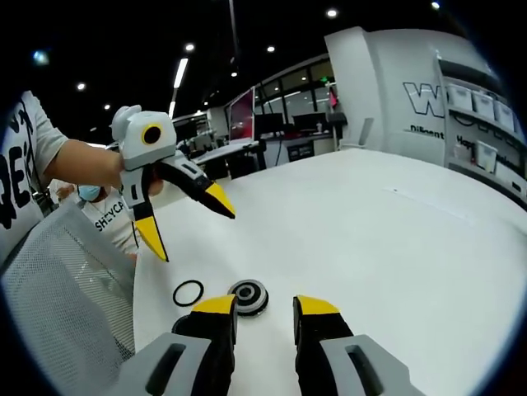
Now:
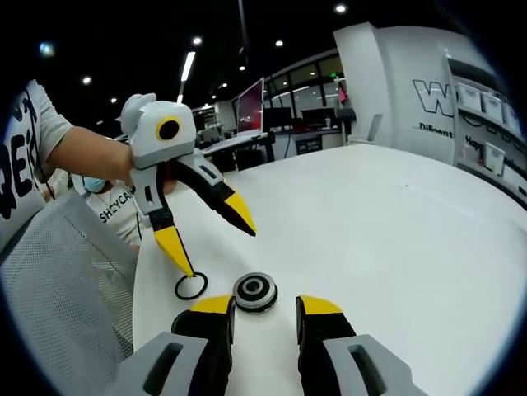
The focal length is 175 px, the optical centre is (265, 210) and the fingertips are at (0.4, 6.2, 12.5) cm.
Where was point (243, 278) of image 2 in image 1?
[236, 285]
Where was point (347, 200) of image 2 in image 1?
[337, 207]
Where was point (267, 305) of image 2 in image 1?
[258, 309]
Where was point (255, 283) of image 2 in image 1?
[247, 289]
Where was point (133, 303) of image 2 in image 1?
[133, 309]
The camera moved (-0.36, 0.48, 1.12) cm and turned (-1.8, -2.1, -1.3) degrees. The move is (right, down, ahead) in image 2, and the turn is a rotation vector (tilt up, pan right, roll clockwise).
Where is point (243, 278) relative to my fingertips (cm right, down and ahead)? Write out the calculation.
In image 1: (236, 285)
Lens distortion: small
With the camera's turn undone = (236, 285) rotated by (1.8, 2.1, 1.3) degrees = (241, 278)
Shift in x = 241 − 243 = -2 px, too small to triangulate
Depth ≈ 16.1 cm
Right of the camera ≈ -2.2 cm
Down from the camera ≈ 6.7 cm
From the fingertips = (right, down, depth) − fingertips = (-2.2, 6.7, 16.1) − (0.4, 6.2, 12.5) = (-2.6, 0.5, 3.6) cm
Between the fingers? no
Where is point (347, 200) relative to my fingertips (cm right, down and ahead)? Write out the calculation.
In image 1: (337, 207)
Lens distortion: small
With the camera's turn undone = (337, 207) rotated by (1.8, 2.1, 1.3) degrees = (345, 203)
Shift in y = 203 − 200 = 3 px, too small to triangulate
Depth ≈ 30.8 cm
Right of the camera ≈ 15.8 cm
Down from the camera ≈ -1.8 cm
From the fingertips = (right, down, depth) − fingertips = (15.8, -1.8, 30.8) − (0.4, 6.2, 12.5) = (15.4, -8.0, 18.3) cm
Between the fingers? no
